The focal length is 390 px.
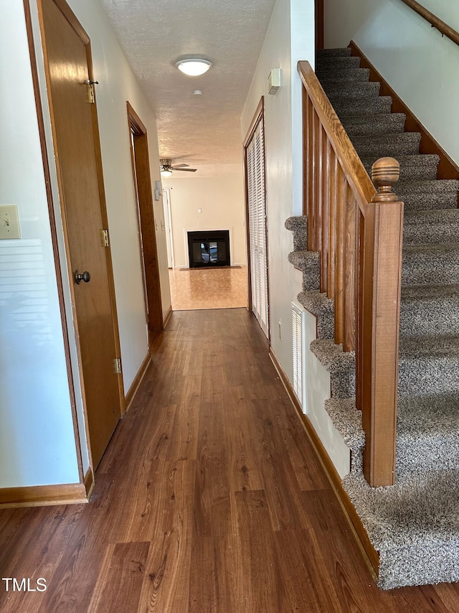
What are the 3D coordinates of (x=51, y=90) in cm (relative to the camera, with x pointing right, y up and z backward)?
(-69, 84, -151)

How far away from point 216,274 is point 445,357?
301 inches

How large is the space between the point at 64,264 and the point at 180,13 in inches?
77.5

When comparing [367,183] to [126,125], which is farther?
[126,125]

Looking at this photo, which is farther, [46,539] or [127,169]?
[127,169]

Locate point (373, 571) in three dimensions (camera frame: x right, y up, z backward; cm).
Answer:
(46, -84, -123)

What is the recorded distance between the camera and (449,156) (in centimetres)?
256

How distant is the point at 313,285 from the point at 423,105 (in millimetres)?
1863

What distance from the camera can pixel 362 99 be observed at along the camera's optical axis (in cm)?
325

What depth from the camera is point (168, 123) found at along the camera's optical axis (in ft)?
16.4

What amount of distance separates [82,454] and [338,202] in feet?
4.93

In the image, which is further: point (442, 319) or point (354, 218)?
point (442, 319)

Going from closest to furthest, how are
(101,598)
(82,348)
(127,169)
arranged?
(101,598)
(82,348)
(127,169)

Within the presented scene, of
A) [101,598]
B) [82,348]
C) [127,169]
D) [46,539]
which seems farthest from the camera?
[127,169]

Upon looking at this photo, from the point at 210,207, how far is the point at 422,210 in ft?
28.1

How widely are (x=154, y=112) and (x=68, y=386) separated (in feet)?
12.8

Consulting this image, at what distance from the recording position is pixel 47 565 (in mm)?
1335

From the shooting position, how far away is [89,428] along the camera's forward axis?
1.75 m

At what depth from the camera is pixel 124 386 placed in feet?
8.10

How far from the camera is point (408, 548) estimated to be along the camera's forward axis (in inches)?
45.4

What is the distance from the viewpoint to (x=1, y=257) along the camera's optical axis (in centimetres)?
150

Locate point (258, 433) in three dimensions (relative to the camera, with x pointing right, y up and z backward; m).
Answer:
(0.16, -0.69, -2.11)

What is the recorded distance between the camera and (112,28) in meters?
2.60
